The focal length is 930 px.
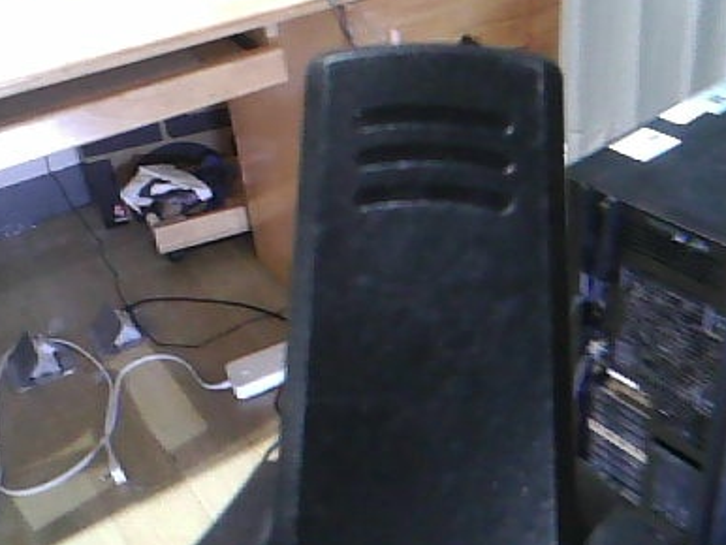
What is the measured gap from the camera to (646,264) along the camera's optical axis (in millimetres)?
999

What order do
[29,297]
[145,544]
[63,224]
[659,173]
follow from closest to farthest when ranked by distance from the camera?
[659,173], [145,544], [29,297], [63,224]

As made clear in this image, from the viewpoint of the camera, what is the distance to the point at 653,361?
1051mm

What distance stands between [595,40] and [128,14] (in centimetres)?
93.8

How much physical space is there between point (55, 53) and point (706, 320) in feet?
2.54

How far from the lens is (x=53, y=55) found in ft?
3.50

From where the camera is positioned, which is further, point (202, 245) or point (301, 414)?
point (202, 245)

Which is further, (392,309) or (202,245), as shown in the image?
(202,245)

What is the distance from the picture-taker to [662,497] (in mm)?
1128

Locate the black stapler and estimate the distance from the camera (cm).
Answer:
(426,312), 11.2 cm

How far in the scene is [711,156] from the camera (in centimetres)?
104.9

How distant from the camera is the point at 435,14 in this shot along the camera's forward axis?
124.8 centimetres

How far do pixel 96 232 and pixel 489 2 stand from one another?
3.867 feet

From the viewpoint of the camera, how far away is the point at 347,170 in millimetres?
117

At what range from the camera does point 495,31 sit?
4.282ft

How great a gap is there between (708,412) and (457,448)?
0.98 meters

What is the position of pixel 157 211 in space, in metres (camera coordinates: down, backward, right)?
(-0.130, -2.010, -0.437)

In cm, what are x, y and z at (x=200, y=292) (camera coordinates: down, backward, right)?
(4.1, -192.6, -33.3)
